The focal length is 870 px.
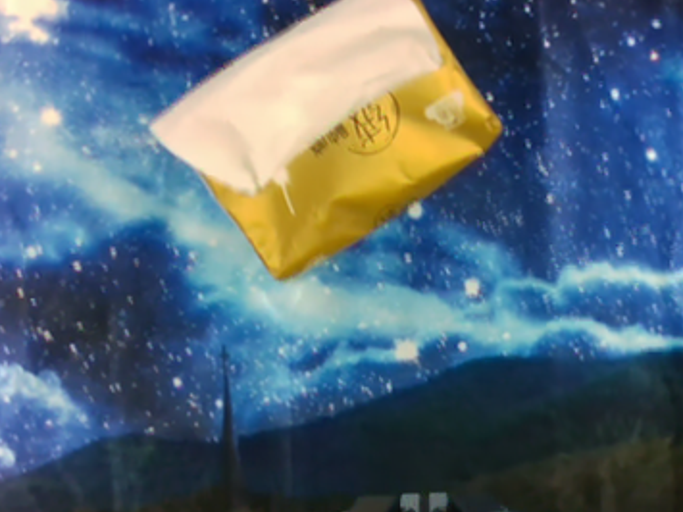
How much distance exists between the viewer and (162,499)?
0.464 meters

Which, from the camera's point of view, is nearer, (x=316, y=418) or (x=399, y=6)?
(x=399, y=6)

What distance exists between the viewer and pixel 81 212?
0.466 meters

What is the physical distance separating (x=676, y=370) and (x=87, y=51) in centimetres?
35.2

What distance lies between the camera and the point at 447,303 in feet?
1.508

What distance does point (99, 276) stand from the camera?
466 mm

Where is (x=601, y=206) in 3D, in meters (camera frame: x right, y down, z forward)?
(0.139, -0.027, 0.457)

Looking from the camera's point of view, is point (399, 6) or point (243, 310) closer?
point (399, 6)

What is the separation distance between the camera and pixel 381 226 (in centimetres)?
46.1

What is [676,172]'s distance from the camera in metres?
0.456

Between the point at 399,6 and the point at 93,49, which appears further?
the point at 93,49

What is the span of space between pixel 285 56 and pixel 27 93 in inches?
5.95

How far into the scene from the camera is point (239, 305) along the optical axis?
46.3 centimetres

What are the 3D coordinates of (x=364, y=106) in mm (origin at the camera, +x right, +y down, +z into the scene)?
(11, -68, 401)

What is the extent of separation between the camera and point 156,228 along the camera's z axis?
0.465m

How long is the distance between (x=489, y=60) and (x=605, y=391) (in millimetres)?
188

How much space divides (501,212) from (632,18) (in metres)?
0.125

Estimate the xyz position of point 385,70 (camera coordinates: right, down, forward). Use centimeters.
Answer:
(2.0, -8.4, 39.9)

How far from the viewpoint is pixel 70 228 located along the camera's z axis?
0.466m

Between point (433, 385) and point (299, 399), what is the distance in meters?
0.072

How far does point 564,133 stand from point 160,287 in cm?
22.8
